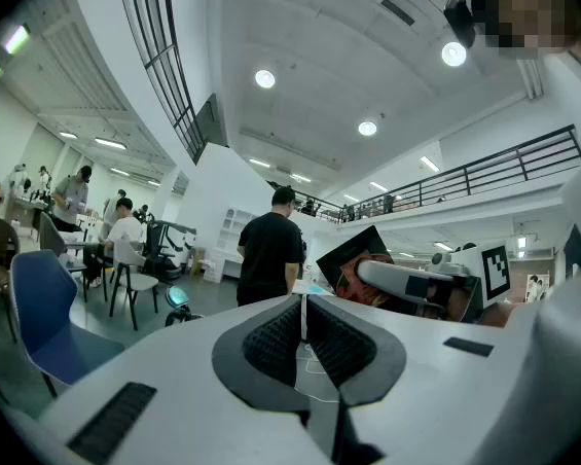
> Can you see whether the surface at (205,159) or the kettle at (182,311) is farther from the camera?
surface at (205,159)
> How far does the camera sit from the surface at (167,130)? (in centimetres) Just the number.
228
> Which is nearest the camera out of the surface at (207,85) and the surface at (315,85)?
surface at (207,85)
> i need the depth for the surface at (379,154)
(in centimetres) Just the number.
583
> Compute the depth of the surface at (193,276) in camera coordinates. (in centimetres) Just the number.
371
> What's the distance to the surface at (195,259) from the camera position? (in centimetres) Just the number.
365
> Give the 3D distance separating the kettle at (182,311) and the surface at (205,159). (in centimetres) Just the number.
523
